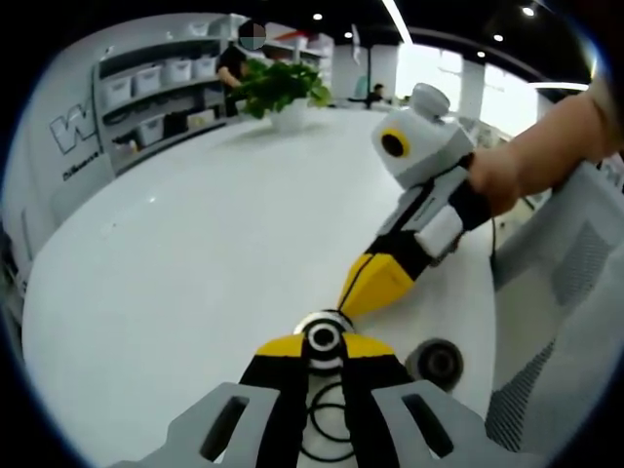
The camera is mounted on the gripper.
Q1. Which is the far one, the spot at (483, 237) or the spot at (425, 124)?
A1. spot at (483, 237)

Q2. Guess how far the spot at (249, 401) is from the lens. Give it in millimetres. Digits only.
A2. 50

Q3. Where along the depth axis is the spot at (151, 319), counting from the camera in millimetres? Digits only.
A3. 138

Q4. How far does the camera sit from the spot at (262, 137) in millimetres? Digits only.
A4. 632

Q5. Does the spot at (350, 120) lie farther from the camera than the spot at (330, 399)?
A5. Yes.

